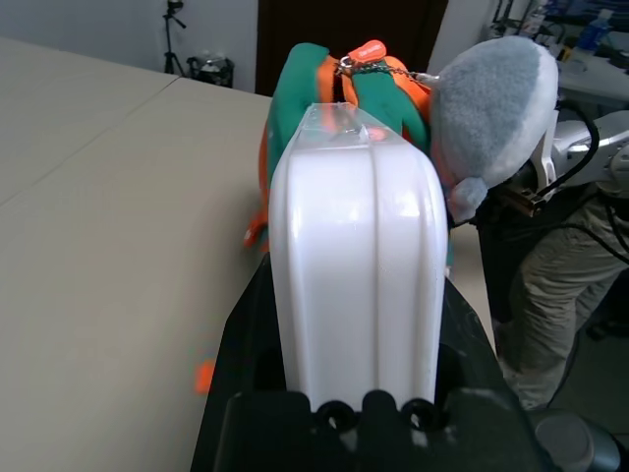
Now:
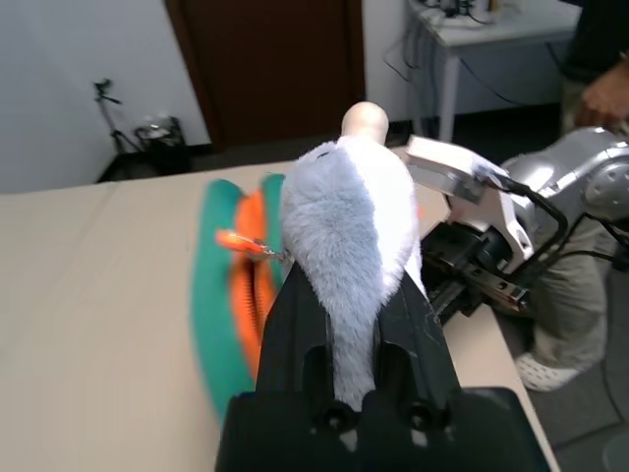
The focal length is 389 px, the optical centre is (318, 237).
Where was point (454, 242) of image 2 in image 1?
hidden
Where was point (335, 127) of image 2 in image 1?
hidden
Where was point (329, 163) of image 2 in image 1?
moved
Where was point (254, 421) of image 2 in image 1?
on the gripper
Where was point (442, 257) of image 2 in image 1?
hidden
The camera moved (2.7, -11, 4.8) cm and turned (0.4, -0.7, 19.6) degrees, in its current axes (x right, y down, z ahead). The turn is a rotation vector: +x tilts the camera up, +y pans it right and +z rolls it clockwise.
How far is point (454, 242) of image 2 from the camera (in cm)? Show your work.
Match in image 1: hidden, so can't triangulate
Depth ~ 27.3 cm
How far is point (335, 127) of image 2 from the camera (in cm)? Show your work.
Match in image 1: hidden, so can't triangulate
Depth ~ 251.7 cm
